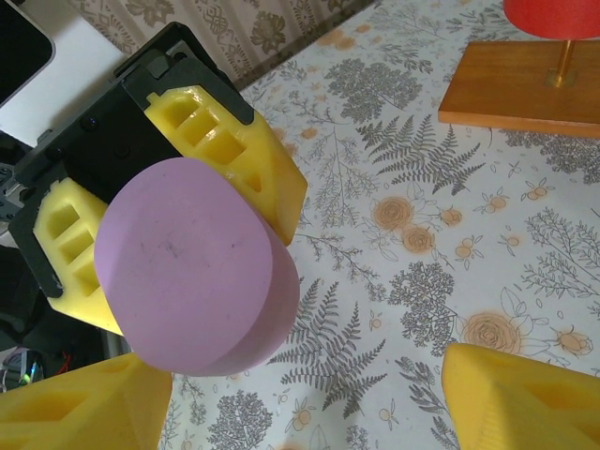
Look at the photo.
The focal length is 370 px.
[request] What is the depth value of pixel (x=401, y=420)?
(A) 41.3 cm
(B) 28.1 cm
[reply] B
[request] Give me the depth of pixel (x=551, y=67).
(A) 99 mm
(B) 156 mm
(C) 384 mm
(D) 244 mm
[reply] C
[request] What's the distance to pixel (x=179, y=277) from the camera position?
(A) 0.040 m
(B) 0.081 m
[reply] B
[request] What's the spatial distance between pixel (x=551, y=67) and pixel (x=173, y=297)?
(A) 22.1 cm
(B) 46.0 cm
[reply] B
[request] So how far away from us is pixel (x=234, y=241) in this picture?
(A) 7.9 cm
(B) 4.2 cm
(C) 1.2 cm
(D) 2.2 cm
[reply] A
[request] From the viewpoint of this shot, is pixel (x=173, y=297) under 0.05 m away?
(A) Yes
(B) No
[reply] B
